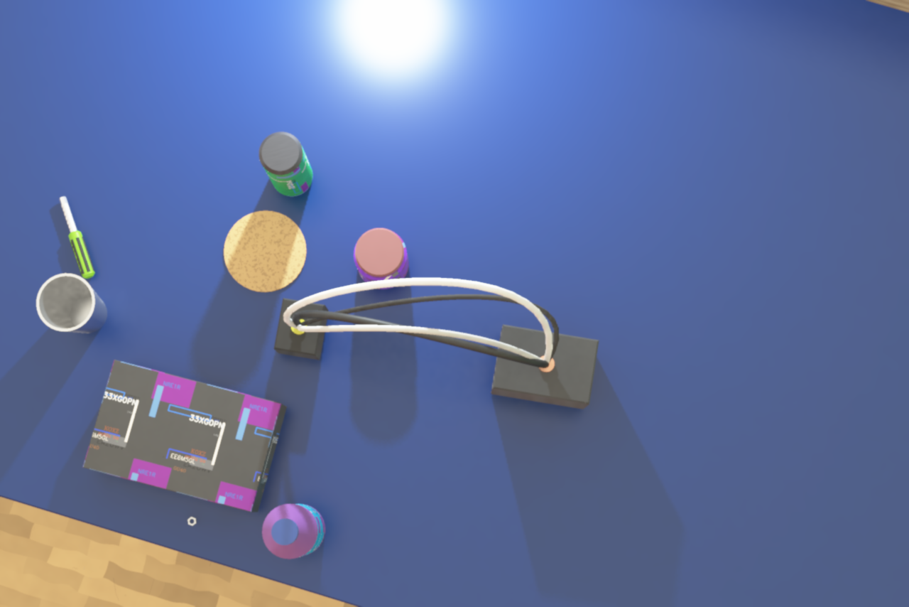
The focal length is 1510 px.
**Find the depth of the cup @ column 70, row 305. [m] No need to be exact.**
1.9 metres

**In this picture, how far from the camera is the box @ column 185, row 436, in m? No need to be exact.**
1.8 metres

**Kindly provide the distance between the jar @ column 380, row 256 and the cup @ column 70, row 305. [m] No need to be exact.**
0.4 metres

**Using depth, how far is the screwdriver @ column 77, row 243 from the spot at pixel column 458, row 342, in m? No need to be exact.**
0.5 metres

